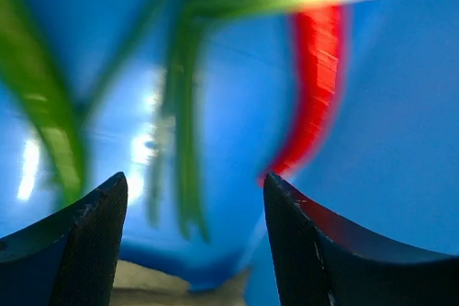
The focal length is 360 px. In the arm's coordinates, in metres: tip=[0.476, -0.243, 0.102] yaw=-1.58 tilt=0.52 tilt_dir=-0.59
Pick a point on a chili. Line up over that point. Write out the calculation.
Chili: pixel (317, 87)
Spot straight below the gripper: (154, 105)
Offset right in the image ≈ 0.102 m
Offset up in the image ≈ 0.005 m
Image right, in the arm's axes = (cos(yaw), sin(yaw)) = (cos(-1.58), sin(-1.58)) = (-0.009, -1.000)
Image up, in the arm's axes = (-sin(yaw), cos(yaw)) = (1.000, -0.009)
Move = offset right × image right + offset up × image up = 0.102 × (-0.009, -1.000) + 0.005 × (1.000, -0.009) = (0.004, -0.102) m
Target = tip + move = (0.476, -0.243) + (0.004, -0.102) = (0.480, -0.345) m
Length of the move = √(0.004² + (-0.102)²) = 0.102 m
Lined up to begin with (within 0.02 m)? 0.102 ≥ 0.02, so no
